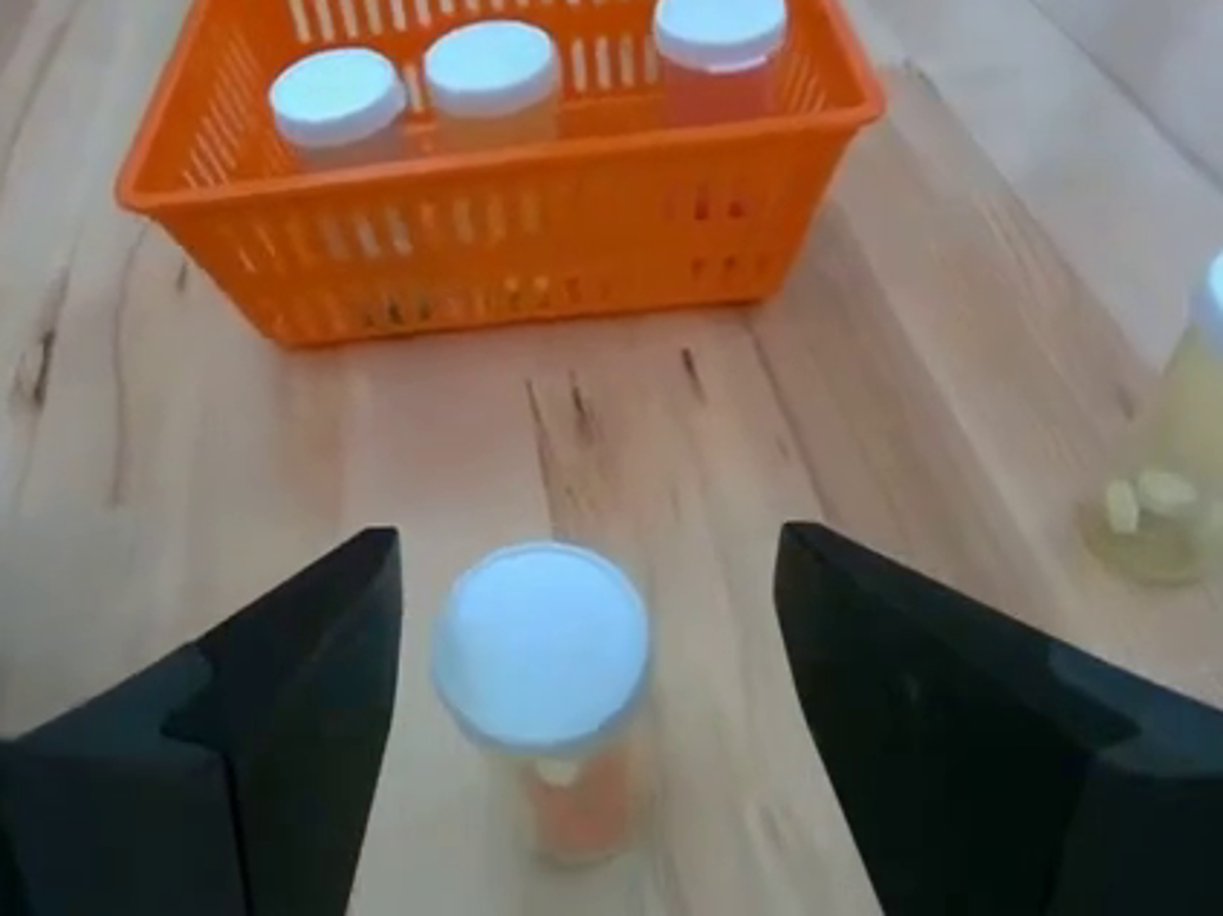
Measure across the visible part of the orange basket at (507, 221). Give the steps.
Physical size ≈ 15.2 cm
Edges: (130, 151), (875, 78)
Apparent size = √((875 − 130)² + (151 − 78)²) = 749 px
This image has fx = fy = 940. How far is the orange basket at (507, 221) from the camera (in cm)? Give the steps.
Distance from the camera = focal length × physical size ÷ apparent size = 940 × 15.2 ÷ 749 = 19.1 cm
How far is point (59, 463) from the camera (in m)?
0.222
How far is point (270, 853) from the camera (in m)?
0.067
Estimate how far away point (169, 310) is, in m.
0.251
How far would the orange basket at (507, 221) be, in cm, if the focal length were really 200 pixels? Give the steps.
Distance from the camera = focal length × physical size ÷ apparent size = 200 × 15.2 ÷ 749 = 4.1 cm
